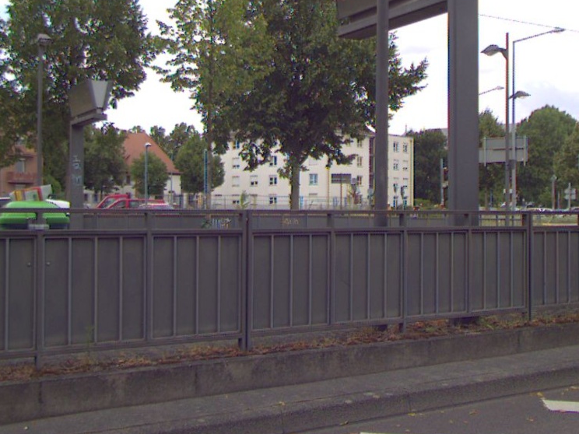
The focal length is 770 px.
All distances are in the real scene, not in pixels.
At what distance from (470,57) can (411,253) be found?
1771 millimetres

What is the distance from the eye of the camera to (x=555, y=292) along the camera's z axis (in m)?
7.09

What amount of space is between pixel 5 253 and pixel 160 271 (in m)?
1.00

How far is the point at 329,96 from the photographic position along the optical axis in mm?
32612

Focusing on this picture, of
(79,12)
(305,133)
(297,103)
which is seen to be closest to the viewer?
(79,12)

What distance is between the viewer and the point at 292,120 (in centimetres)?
3205

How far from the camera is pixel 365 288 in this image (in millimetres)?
5945

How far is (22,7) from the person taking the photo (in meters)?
25.0

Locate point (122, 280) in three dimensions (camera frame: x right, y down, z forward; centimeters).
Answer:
(-107, 39, 490)

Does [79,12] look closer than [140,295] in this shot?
No

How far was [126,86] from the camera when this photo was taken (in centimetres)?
2818

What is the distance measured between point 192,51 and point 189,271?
12908mm

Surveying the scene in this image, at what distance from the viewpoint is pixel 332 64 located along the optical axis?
29988 mm

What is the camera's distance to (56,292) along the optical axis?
4681 millimetres

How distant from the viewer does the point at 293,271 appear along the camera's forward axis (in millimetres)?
5583

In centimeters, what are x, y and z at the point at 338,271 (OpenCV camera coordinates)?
(36, 40, 579)

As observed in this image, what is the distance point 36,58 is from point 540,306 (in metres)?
25.8

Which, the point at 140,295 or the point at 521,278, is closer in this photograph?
the point at 140,295

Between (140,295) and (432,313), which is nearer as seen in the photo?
(140,295)

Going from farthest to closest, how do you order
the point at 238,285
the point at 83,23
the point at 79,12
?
the point at 83,23, the point at 79,12, the point at 238,285

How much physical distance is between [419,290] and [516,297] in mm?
1096

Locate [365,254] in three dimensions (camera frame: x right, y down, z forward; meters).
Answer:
(0.58, 0.28, 5.94)

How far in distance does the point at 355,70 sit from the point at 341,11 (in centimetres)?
2290
